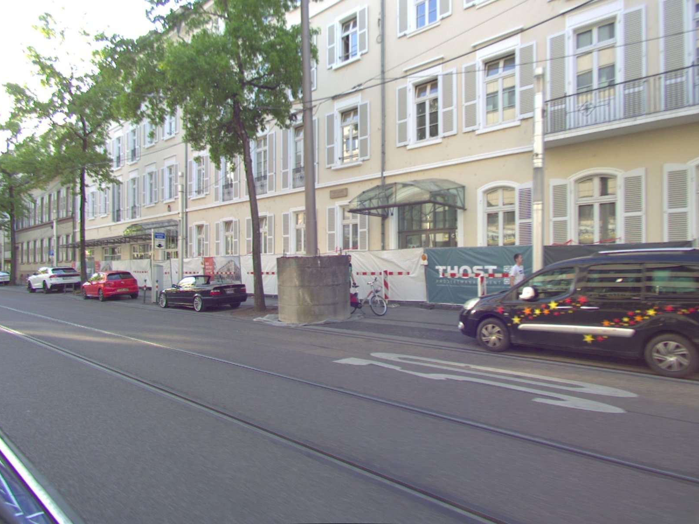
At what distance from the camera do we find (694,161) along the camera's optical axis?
34.5 ft

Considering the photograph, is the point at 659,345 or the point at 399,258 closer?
the point at 659,345

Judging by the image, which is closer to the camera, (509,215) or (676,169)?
(676,169)

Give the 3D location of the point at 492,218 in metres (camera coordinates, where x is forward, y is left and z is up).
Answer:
(14.02, -4.58, 1.37)

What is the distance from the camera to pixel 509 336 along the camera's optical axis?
26.2 feet

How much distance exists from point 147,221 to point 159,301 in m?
14.8

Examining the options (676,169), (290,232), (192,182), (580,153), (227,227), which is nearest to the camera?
(676,169)

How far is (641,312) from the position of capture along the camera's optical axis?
6.55 meters

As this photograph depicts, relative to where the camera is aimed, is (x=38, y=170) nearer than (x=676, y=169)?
No

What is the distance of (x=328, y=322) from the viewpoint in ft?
39.9

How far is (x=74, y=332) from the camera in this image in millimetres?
10240

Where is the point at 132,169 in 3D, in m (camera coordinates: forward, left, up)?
(31.83, 15.97, 6.61)

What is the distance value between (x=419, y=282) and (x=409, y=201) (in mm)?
2887

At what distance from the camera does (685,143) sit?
10.6 meters

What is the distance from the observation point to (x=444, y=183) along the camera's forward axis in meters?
14.9

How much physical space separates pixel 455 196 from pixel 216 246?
14.7 m

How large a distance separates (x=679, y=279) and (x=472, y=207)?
8.23m

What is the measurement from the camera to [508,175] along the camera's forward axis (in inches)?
530

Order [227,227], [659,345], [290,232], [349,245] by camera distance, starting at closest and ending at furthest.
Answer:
1. [659,345]
2. [349,245]
3. [290,232]
4. [227,227]

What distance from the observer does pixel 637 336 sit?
6.57 m

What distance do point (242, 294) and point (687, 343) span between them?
13.1 metres

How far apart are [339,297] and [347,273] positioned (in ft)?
2.66

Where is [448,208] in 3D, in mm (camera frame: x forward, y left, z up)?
(15100, -3427, 1786)
